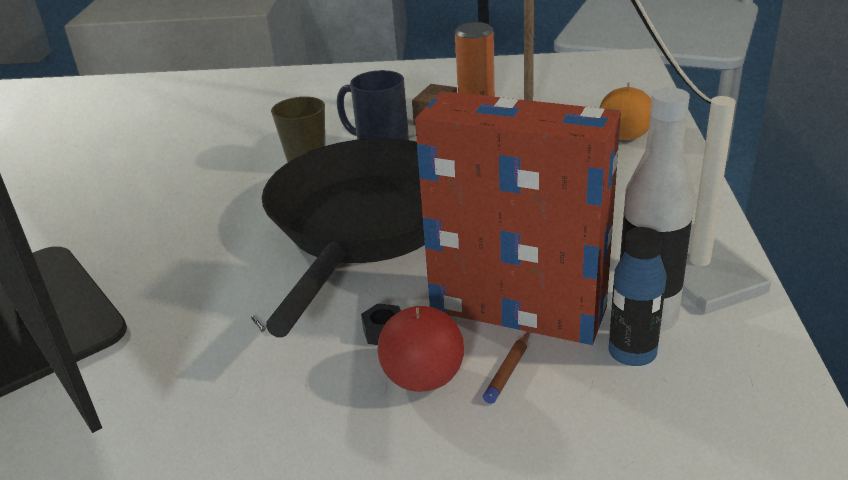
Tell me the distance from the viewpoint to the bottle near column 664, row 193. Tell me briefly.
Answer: Roughly 70.5 centimetres from the viewpoint.
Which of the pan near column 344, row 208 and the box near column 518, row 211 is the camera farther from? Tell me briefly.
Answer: The pan, I'd say.
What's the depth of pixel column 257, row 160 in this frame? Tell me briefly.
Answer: Somewhere near 113.4 centimetres.
